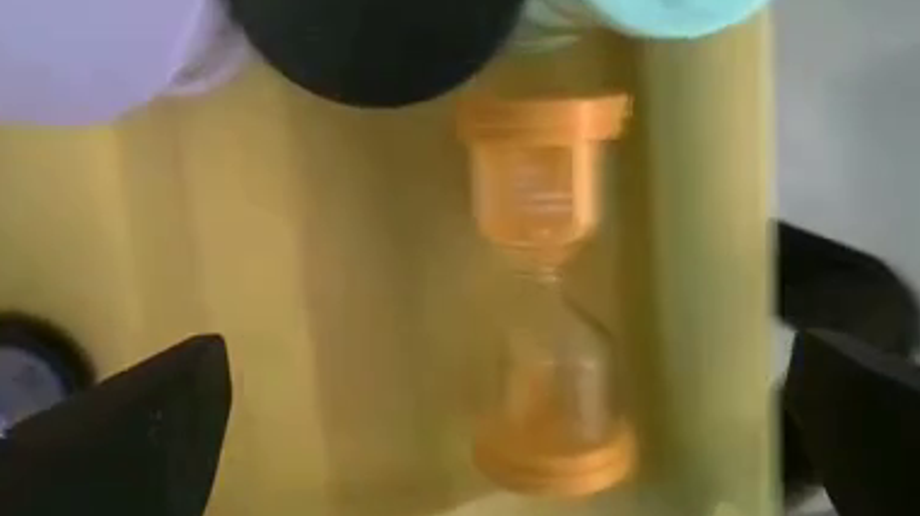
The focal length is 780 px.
The small orange hourglass's position minus the fingertip position, in camera axes x right, y up, z forward, units of centimeters: what is it?
(1.7, -3.4, 8.8)
